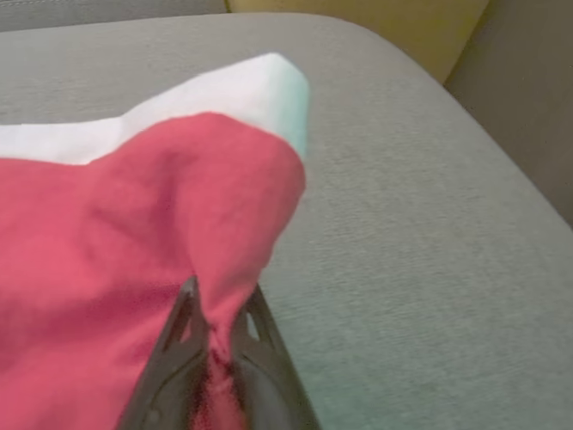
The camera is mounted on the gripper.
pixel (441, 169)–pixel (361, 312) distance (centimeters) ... 13
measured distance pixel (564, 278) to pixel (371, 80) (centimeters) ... 19
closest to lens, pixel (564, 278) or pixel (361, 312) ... pixel (361, 312)
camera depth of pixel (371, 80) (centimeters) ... 34
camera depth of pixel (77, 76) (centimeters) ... 26
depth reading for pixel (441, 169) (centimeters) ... 28
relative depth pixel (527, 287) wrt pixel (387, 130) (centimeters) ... -7
